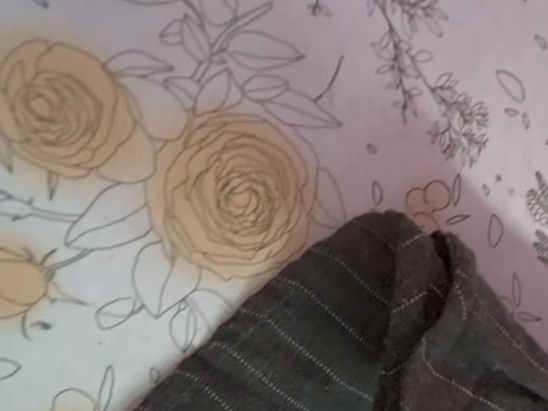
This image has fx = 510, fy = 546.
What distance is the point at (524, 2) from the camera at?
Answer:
13.4 centimeters
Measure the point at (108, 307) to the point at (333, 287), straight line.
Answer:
5.4 centimeters
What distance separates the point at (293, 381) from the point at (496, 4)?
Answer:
10.9 centimeters
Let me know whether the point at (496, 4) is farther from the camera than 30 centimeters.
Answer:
No
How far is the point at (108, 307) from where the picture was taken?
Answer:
13.7 centimeters
